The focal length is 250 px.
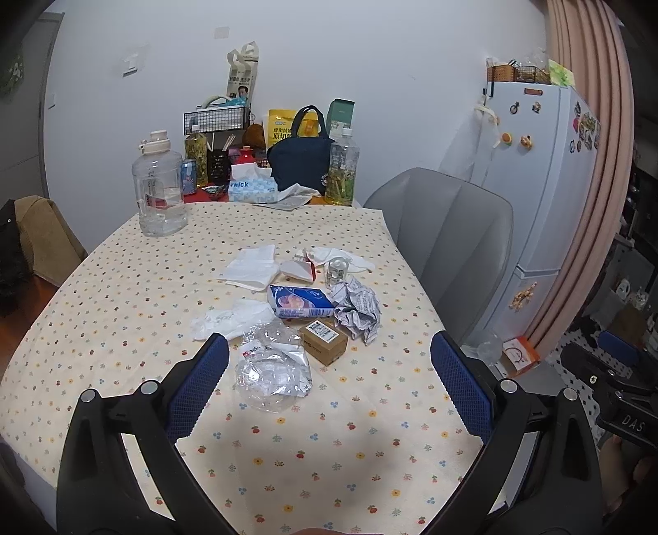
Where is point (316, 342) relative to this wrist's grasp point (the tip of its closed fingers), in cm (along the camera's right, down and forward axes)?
(-1.3, 4.8, 12.7)

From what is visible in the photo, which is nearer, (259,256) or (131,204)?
(259,256)

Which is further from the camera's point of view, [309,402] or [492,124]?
[492,124]

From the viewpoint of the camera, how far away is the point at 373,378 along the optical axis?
254 mm

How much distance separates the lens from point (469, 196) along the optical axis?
2.062 ft

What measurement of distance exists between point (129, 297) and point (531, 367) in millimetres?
1759

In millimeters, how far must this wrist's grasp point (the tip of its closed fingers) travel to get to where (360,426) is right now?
142

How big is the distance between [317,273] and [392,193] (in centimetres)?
46.2

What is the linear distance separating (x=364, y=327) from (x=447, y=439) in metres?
0.163

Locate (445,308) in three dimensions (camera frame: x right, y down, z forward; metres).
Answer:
(0.323, 0.123, 0.640)

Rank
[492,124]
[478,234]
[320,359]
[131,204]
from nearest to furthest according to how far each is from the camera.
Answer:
1. [320,359]
2. [478,234]
3. [492,124]
4. [131,204]

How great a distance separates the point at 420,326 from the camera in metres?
0.331

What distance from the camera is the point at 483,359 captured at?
0.912 m

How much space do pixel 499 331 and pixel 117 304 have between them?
57.67 inches

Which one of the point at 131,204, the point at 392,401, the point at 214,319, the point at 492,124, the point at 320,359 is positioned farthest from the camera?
the point at 131,204

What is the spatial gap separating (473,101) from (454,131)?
0.728 ft

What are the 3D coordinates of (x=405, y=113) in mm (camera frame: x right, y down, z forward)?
(359, -702, 994)

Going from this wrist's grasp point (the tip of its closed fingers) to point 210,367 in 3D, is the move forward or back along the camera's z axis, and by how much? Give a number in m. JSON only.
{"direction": "back", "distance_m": 0.040}

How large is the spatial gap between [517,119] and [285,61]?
1064mm

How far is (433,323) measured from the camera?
1.117ft

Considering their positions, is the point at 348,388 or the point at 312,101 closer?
the point at 348,388

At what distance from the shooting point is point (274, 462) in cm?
16.2

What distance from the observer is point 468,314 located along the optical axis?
55.2cm

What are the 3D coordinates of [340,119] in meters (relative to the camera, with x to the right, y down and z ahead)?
(0.047, -0.594, 0.920)

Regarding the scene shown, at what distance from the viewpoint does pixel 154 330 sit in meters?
0.259

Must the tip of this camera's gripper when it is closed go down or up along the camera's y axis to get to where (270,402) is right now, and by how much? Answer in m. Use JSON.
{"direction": "down", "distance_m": 0.100}

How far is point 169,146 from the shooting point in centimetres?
42.2
